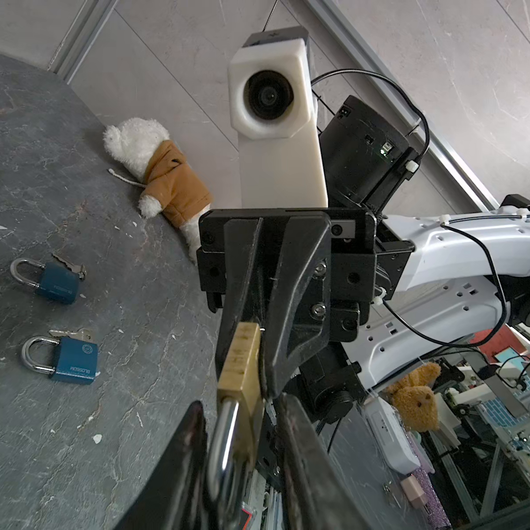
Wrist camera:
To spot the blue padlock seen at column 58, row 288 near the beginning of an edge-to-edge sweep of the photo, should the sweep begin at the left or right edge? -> left
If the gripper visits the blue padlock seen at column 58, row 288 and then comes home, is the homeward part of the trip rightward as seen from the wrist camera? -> yes
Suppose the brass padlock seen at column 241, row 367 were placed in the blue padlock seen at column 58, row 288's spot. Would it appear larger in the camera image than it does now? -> no
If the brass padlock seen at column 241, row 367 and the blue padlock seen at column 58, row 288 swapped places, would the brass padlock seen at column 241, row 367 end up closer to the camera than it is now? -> no
